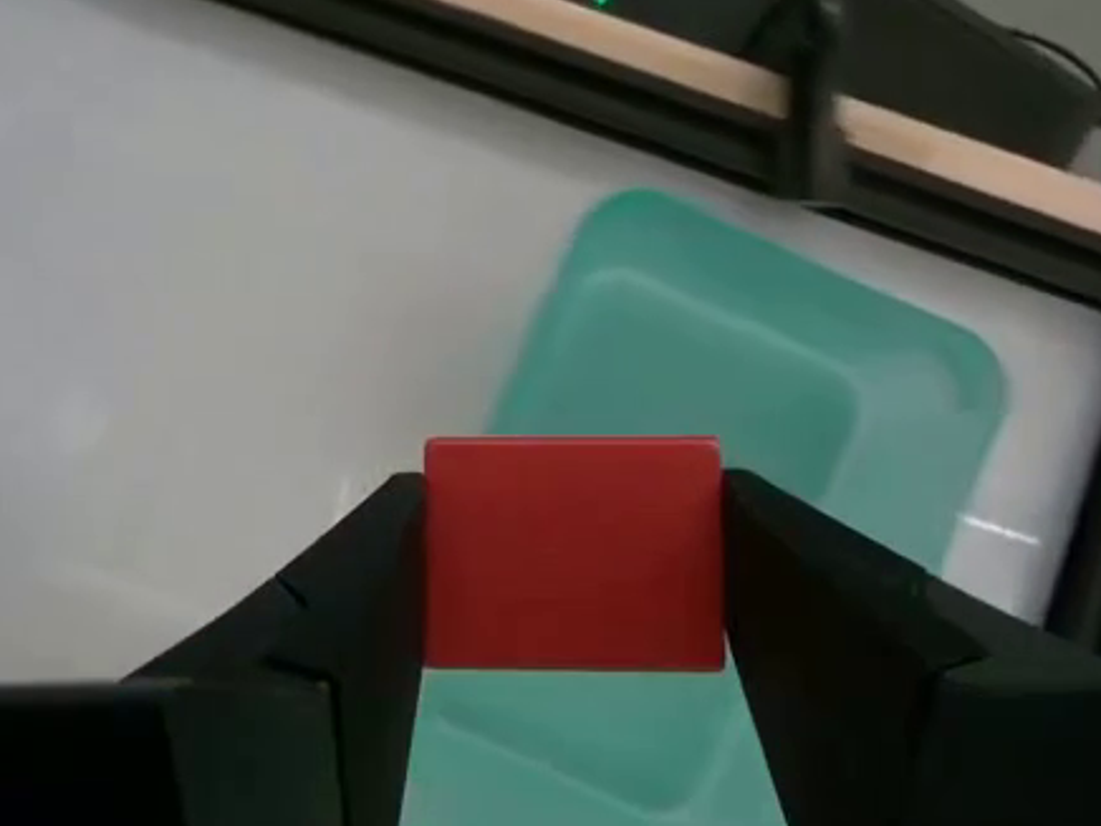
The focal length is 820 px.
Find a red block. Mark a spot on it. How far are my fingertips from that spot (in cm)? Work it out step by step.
Where the fingertips would meet: at (592, 514), depth ≈ 10.9 cm
Red block: at (577, 584), depth ≈ 10.4 cm
Ahead = object depth - fingertip depth = 10.4 - 10.9 = -0.5 cm
Right of the fingertips ≈ -0.2 cm
Down from the fingertips ≈ 0.8 cm
Straight-line distance = sqrt(ahead^2 + right^2 + down^2) = sqrt((-0.5)^2 + (-0.2)^2 + 0.8^2) = 1.0 cm
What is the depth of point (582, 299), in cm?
30.0
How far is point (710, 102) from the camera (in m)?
0.30
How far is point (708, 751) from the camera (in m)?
0.29
